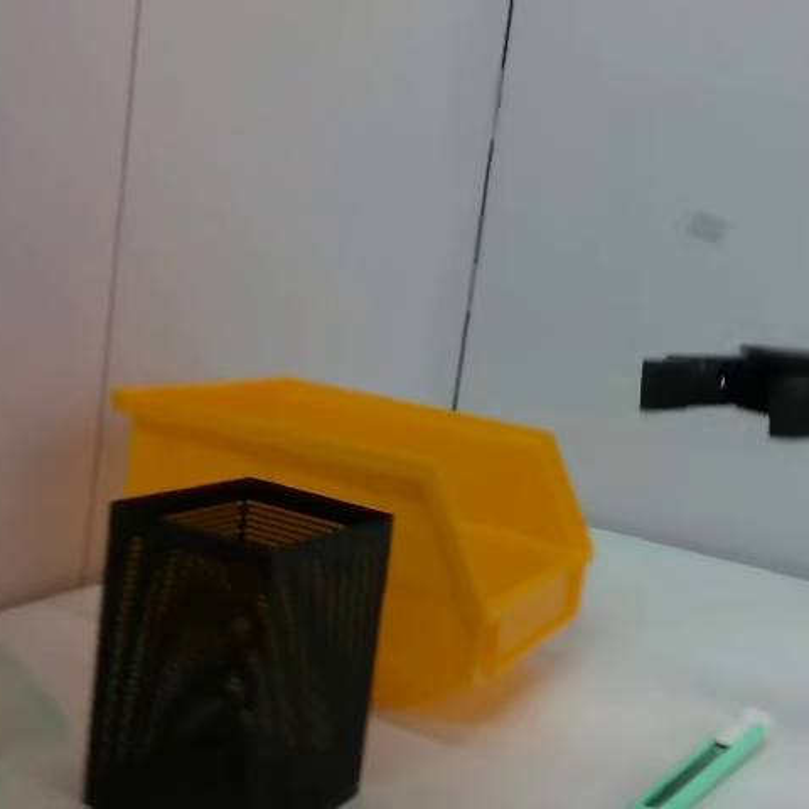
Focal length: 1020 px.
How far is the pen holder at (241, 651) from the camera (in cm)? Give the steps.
Actual size ~ 9.5 cm
Opposite edges: (99, 636), (374, 663)
Apparent size = sqrt((374 - 99)**2 + (663 - 636)**2) = 276 px
Distance = focal length * actual size / apparent size = 1020 * 9.5 / 276 = 35.1 cm
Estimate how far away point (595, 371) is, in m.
0.871
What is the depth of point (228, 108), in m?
0.611
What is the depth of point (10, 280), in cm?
50.6
